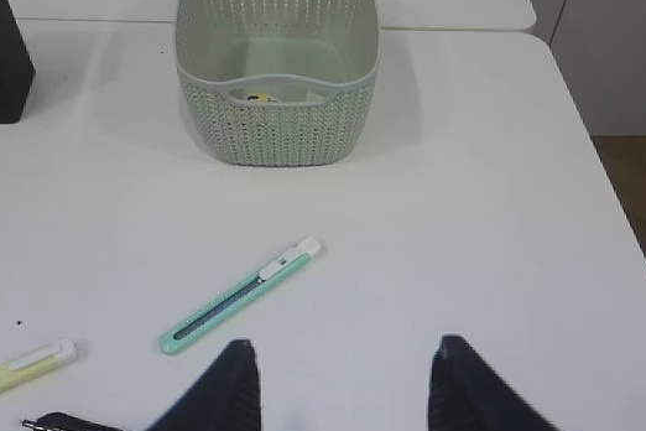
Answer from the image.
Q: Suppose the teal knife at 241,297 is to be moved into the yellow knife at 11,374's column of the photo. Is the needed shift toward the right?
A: no
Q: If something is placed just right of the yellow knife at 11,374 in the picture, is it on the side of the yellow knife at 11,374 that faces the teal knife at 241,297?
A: yes
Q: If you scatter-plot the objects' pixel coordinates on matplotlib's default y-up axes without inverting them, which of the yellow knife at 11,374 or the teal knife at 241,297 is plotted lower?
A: the teal knife
